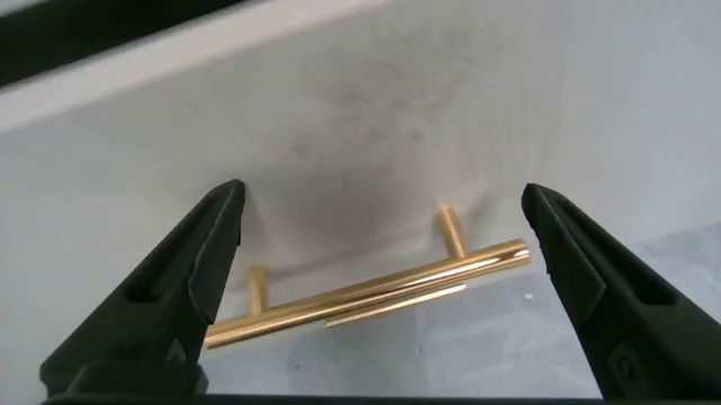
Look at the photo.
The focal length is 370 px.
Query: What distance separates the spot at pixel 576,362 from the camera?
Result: 529 millimetres
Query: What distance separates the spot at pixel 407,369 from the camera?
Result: 570 millimetres
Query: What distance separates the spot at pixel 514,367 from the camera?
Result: 541 millimetres
